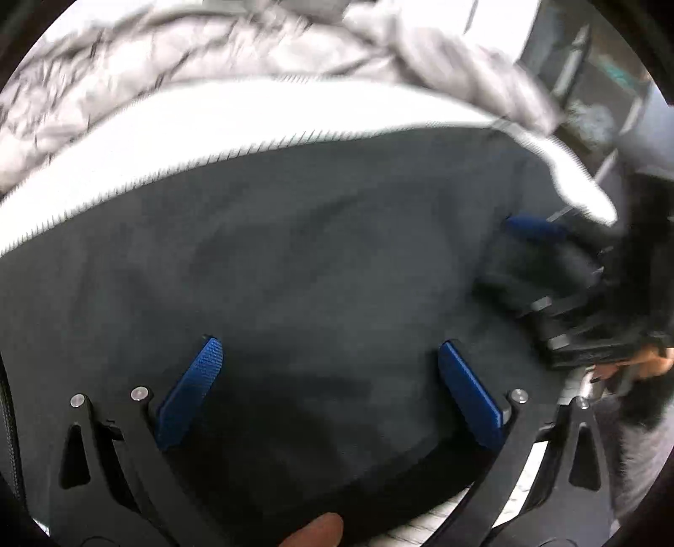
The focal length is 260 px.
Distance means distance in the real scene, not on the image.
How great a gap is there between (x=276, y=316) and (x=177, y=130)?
0.998 feet

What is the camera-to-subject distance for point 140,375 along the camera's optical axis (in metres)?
0.095

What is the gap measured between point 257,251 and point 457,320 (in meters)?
0.106

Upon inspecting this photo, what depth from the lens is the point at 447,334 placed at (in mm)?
112

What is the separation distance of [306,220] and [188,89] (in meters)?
0.461

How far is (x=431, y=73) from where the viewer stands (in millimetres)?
442

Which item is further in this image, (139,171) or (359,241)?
(139,171)

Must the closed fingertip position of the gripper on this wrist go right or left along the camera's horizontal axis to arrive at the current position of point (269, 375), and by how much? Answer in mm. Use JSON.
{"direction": "left", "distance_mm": 25}

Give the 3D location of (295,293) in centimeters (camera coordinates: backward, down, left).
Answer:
(-11.9, 1.1, 1.6)

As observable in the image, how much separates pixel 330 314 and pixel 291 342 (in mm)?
21

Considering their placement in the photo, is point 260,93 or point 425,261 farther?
point 260,93

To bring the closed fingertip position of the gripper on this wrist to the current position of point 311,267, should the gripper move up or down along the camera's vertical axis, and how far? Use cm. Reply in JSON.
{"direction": "up", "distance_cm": 3.5}

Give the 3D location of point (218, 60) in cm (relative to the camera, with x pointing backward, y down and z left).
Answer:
(-37.0, -42.3, 22.5)

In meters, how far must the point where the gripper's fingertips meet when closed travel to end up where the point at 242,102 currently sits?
0.365

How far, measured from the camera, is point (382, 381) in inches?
3.97

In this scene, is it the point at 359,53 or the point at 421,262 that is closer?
the point at 421,262

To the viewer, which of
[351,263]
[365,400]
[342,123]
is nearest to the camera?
[365,400]

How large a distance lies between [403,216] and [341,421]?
0.375 ft

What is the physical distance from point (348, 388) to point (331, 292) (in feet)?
0.144

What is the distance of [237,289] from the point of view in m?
0.117

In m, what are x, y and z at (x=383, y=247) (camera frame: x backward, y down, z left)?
(-0.135, -0.011, -0.028)

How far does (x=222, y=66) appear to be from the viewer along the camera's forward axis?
37.5 centimetres

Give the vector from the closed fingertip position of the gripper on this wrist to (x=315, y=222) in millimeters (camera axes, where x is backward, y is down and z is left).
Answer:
(-10, -60, 7)

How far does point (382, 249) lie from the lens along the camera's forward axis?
0.135m

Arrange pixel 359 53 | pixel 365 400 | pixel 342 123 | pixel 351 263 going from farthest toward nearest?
pixel 359 53 > pixel 342 123 > pixel 351 263 > pixel 365 400

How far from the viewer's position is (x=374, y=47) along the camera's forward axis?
432mm

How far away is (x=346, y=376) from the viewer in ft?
0.332
